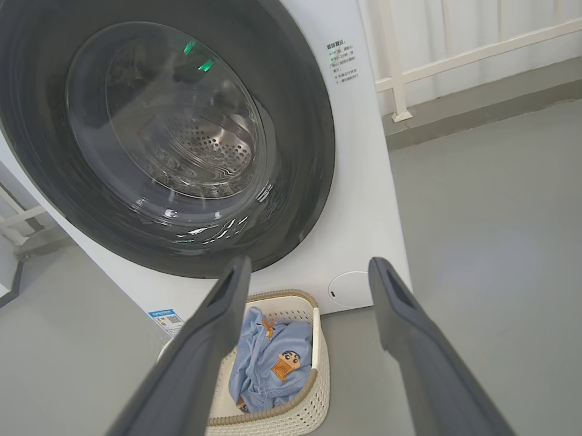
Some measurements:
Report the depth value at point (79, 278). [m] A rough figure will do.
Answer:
1.21
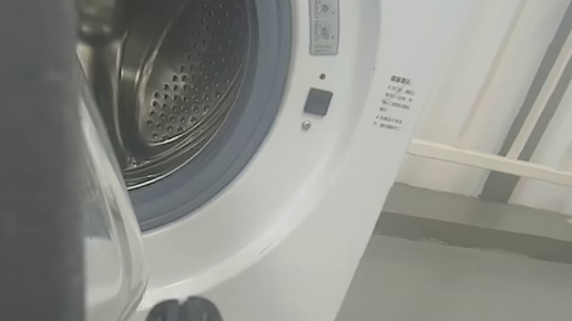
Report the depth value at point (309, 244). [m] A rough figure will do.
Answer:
0.50
